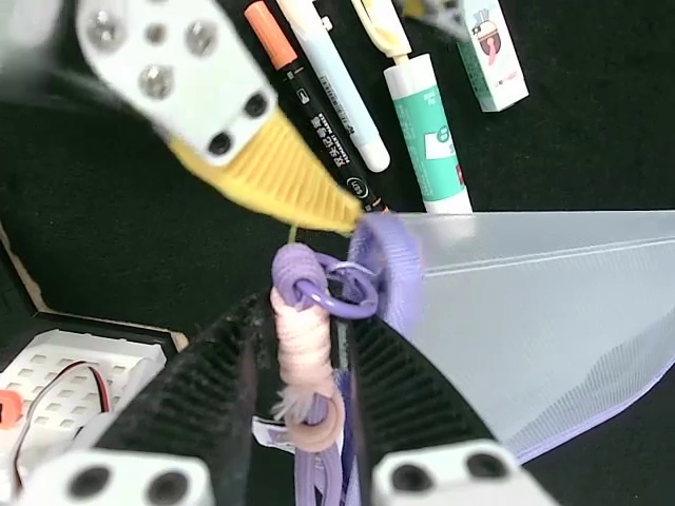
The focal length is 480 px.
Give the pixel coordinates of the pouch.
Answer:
[527, 306]

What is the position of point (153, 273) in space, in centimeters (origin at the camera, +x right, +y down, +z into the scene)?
(-8.3, 1.3, 22.5)

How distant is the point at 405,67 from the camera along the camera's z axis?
0.202 metres

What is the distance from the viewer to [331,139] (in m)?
0.211

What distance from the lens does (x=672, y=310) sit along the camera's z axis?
0.271 meters

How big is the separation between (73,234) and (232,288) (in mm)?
74

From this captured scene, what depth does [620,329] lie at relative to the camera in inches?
10.52

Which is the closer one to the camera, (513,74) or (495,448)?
(495,448)

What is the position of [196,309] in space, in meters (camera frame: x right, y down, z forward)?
(-0.065, 0.031, 0.232)

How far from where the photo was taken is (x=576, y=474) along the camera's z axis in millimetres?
291

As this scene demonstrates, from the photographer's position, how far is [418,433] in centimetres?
8.7

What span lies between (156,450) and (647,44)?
0.883 ft

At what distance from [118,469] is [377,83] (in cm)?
18.5

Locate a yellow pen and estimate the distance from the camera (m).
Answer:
[380,25], 0.201 m

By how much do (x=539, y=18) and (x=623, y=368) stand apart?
19.7 cm

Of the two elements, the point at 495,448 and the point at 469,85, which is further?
the point at 469,85

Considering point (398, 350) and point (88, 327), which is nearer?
point (398, 350)

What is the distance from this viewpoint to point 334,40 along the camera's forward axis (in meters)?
0.208

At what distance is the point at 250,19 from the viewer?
0.194 metres
